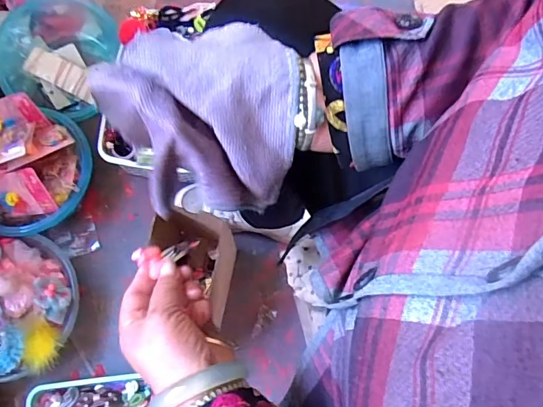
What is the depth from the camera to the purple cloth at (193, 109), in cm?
33.6
